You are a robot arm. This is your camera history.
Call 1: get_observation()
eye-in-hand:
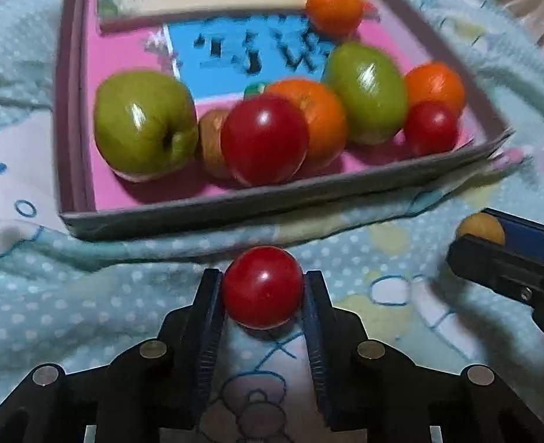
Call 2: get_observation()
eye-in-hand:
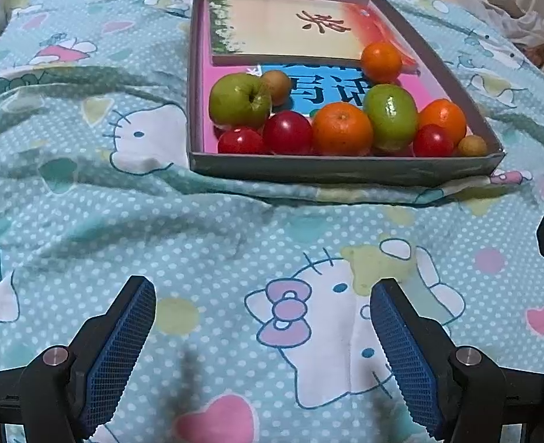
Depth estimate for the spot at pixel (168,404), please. 14.2 cm
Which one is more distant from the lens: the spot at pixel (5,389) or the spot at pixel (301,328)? the spot at pixel (301,328)
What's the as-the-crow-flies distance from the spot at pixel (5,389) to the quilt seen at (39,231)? 13.3 cm
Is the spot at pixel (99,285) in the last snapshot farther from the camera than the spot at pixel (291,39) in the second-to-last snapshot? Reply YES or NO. NO
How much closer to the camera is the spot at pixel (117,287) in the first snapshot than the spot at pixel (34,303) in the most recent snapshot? 3.6 cm
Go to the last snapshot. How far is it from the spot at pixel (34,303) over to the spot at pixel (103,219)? 5.8 cm
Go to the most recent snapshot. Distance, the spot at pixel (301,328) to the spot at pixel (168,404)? 7.4 cm
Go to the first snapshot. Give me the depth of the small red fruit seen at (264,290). 10.5 cm
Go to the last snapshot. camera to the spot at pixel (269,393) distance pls 15.3 cm
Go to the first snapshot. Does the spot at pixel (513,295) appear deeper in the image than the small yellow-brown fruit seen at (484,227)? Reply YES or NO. NO
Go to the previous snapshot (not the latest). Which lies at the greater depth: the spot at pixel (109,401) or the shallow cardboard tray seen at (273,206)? the shallow cardboard tray seen at (273,206)
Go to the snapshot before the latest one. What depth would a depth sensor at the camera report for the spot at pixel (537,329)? 15.8 cm
